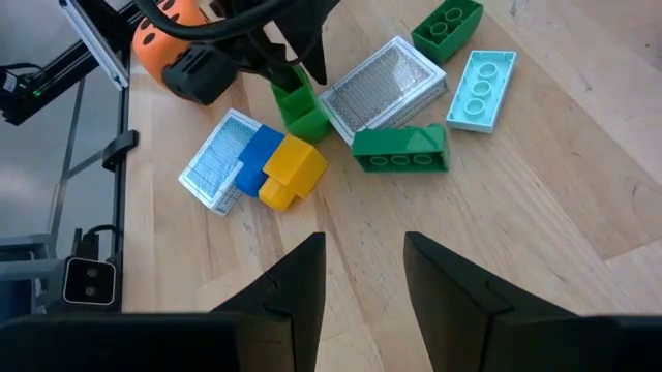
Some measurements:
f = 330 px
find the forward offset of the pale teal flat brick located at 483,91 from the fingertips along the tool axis The pale teal flat brick located at 483,91 is 15.5 cm ahead.
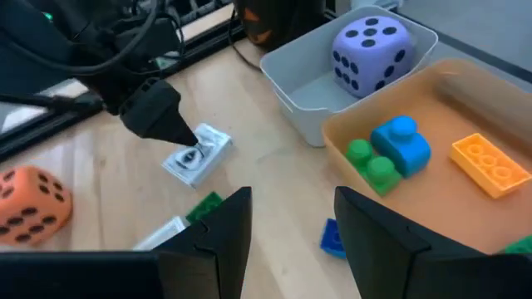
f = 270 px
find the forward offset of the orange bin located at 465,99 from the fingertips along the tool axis The orange bin located at 465,99 is 22.3 cm ahead.
